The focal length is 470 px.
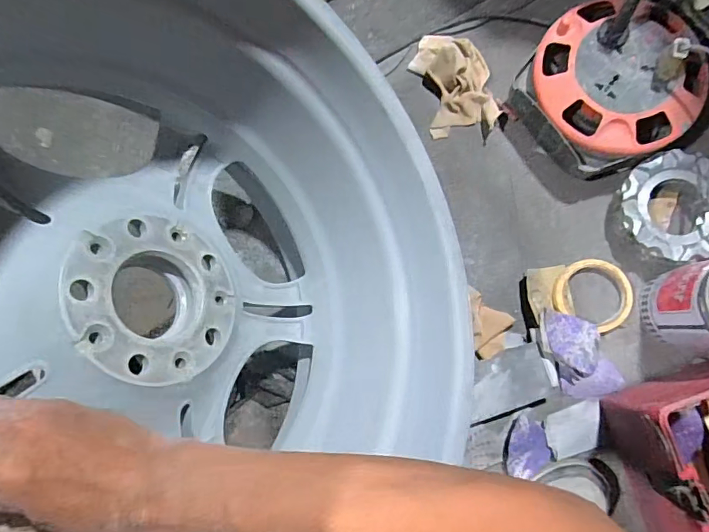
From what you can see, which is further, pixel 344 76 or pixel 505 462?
pixel 505 462

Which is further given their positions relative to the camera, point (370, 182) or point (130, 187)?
point (370, 182)

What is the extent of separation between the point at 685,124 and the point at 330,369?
0.486m

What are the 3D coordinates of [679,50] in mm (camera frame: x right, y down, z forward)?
(346, -229, 482)

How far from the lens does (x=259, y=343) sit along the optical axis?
1.663 ft

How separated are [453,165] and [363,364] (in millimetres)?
297

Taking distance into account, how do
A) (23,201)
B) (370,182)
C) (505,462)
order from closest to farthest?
1. (23,201)
2. (370,182)
3. (505,462)

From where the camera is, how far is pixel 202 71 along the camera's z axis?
44.1 centimetres

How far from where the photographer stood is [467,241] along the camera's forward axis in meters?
0.601

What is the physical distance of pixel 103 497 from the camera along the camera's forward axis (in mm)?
265

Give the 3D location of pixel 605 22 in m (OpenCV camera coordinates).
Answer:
(0.293, -0.283, 0.532)

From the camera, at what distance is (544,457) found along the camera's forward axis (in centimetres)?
56.3

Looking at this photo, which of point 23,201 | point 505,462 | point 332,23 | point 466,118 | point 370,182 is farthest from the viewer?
point 466,118

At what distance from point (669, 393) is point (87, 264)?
0.545m

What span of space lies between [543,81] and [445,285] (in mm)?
285

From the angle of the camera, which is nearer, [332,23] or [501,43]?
[332,23]

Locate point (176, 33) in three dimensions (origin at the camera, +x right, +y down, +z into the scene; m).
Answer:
(-0.147, -0.194, 0.401)

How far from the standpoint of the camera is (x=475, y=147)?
2.028 feet

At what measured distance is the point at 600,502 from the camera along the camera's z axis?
20.47 inches

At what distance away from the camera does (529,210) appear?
1.987 ft

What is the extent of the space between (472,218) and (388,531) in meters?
0.429

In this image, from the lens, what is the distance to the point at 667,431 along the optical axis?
41.3 centimetres

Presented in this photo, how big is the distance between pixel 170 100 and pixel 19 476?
0.347 meters
